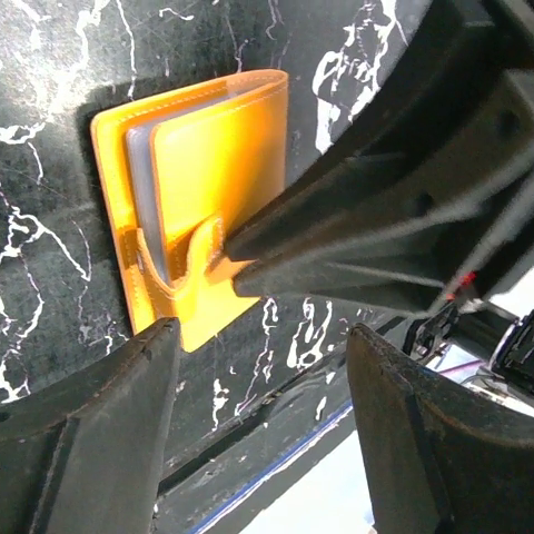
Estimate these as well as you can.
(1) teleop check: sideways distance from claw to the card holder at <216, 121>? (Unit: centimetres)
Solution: left: 1.6 centimetres
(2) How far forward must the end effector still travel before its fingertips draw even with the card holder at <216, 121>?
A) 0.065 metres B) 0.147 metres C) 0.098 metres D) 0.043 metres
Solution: A
